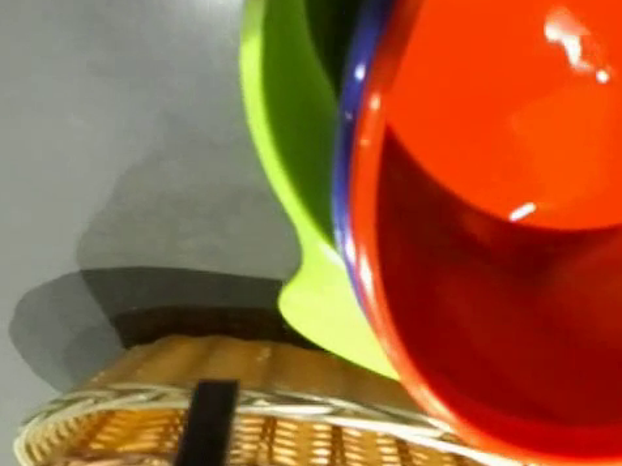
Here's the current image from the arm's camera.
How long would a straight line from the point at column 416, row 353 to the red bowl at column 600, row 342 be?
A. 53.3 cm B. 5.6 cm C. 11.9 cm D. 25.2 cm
B
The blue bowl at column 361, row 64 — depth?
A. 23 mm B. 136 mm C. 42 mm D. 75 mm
B
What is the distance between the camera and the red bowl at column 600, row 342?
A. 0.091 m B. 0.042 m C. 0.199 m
C
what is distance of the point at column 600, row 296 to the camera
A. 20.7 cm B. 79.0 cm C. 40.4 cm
A
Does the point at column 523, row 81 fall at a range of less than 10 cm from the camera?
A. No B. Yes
A
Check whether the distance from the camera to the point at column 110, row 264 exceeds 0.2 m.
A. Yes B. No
A
